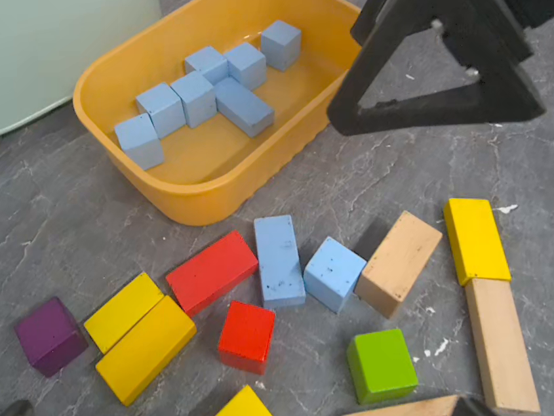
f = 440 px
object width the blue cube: 32 mm
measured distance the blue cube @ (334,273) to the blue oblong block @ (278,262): 41 mm
